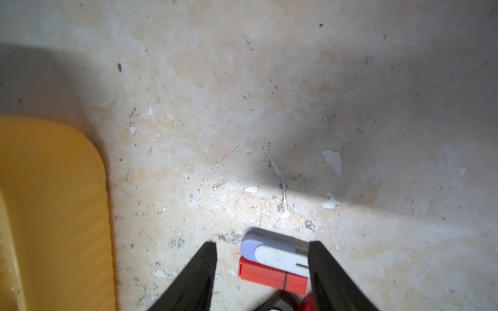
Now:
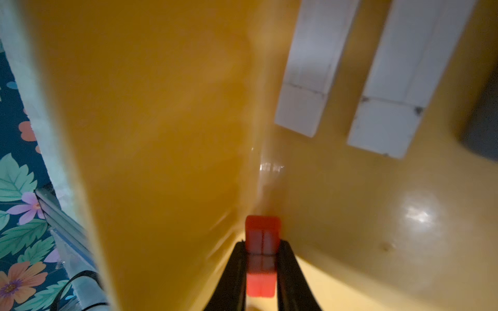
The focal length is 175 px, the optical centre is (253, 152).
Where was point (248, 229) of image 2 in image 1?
moved
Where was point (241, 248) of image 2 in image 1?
on the gripper
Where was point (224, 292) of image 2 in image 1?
on the gripper
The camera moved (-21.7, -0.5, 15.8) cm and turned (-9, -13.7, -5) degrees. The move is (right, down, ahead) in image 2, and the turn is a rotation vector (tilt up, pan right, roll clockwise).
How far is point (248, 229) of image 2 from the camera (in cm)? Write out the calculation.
In image 1: it moved, so can't triangulate
Estimated depth ~ 7.8 cm
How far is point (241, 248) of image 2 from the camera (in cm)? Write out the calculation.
In image 1: it moves with the camera, so can't triangulate
Estimated depth ~ 8.5 cm
